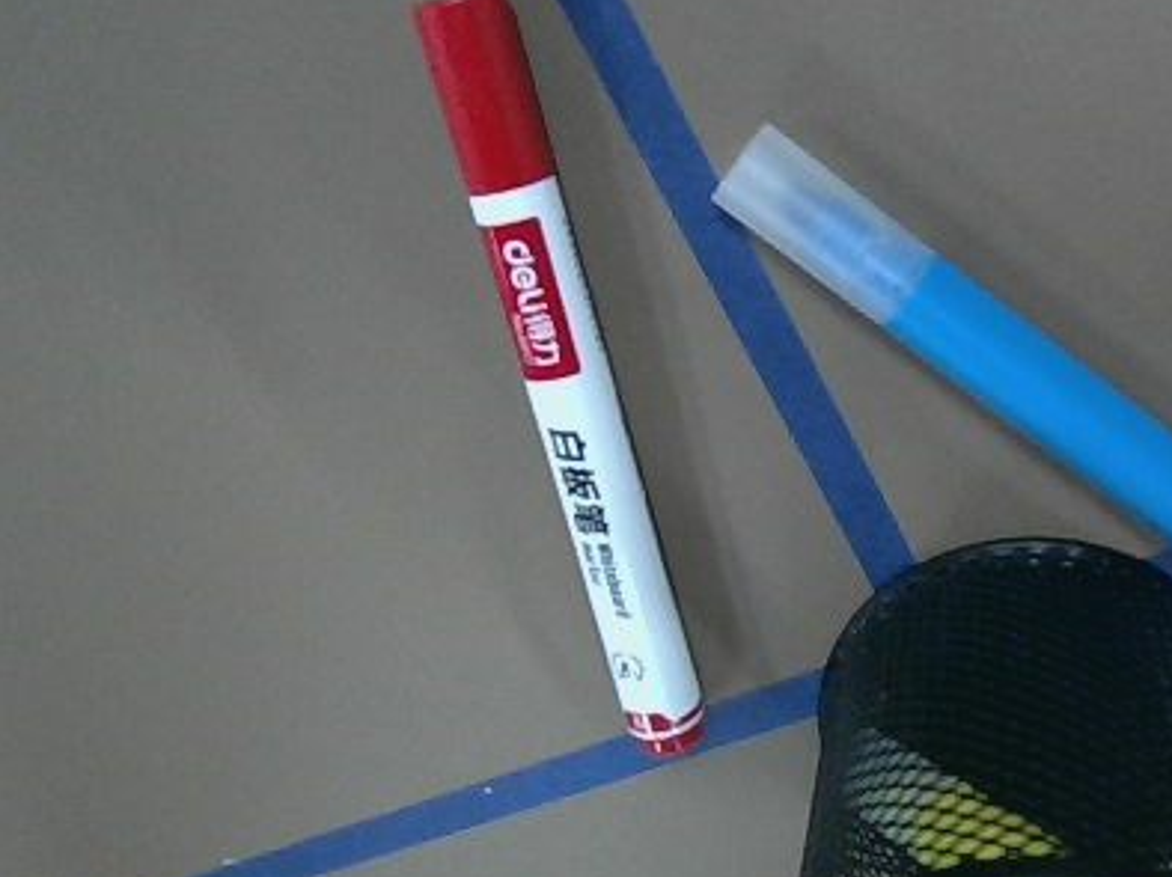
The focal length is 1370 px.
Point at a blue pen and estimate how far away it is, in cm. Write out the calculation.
Location: (1054, 414)
Edge pixels: (1018, 429), (1071, 357)
Span in pixels = √((1071 − 1018)² + (429 − 357)²) = 89 px
Actual span ≈ 1.5 cm
Depth = focal length × actual span ÷ span in pixels = 1370 × 1.5 ÷ 89 = 23.1 cm
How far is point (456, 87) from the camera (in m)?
0.219
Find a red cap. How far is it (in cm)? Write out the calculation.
Location: (489, 93)
Edge pixels: (442, 103), (530, 76)
Span in pixels = √((530 − 442)² + (103 − 76)²) = 92 px
Actual span ≈ 1.5 cm
Depth = focal length × actual span ÷ span in pixels = 1370 × 1.5 ÷ 92 = 22.3 cm
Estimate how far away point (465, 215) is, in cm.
24.1
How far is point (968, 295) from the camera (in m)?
0.225
